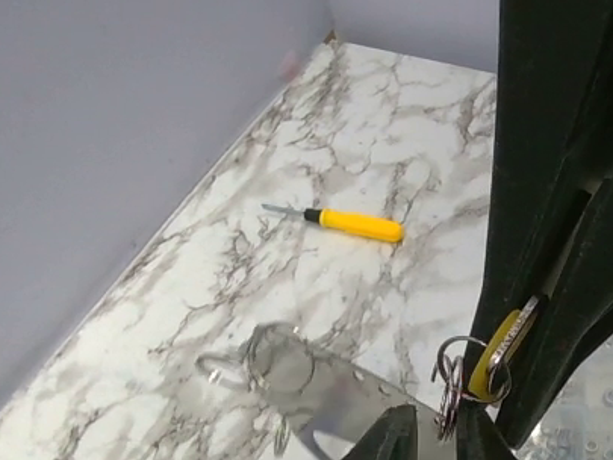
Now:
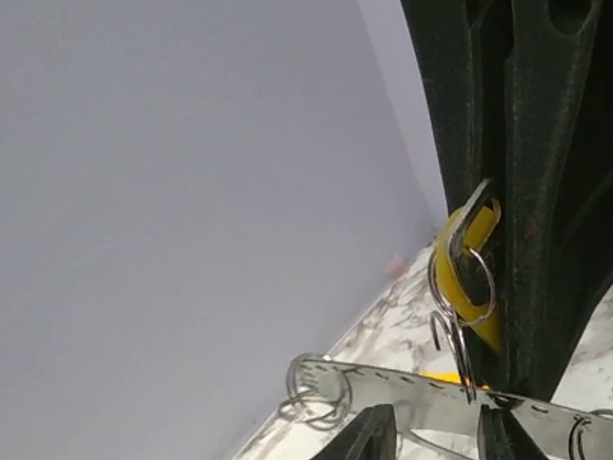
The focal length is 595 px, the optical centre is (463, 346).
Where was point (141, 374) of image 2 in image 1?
out of view
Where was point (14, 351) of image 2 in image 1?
out of view
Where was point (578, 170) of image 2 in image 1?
moved
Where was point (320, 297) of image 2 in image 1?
[202, 102]
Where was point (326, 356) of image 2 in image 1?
[211, 172]
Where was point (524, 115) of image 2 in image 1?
moved
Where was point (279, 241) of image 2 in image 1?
[150, 30]
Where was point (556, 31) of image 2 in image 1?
moved
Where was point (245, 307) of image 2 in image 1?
[115, 114]
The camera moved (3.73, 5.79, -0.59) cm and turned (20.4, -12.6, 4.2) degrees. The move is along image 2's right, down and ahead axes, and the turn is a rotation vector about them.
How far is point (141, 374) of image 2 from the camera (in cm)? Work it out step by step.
In image 1: out of view, so can't triangulate
Depth ≈ 52.9 cm
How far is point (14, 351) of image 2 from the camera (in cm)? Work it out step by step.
In image 1: out of view, so can't triangulate
Depth ≈ 44.3 cm
